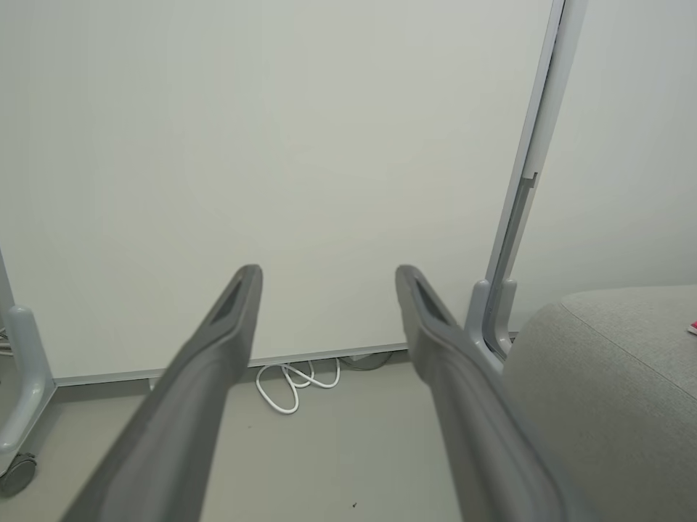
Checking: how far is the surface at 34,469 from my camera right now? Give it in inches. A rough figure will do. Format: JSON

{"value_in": 23}

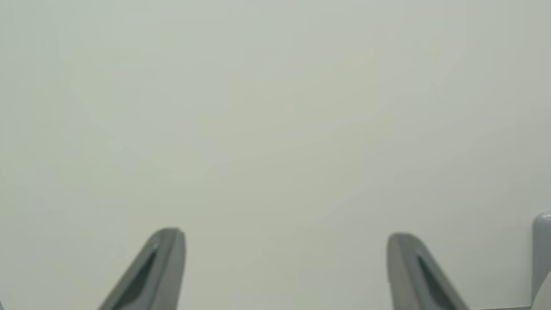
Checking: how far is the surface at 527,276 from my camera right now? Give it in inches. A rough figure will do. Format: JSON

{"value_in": 30}

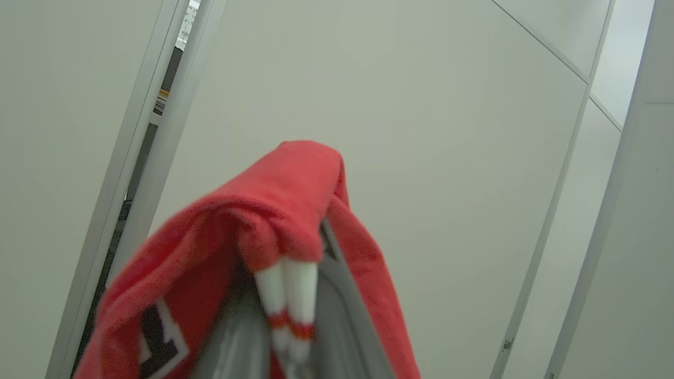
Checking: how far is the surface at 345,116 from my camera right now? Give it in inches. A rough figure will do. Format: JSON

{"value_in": 25}

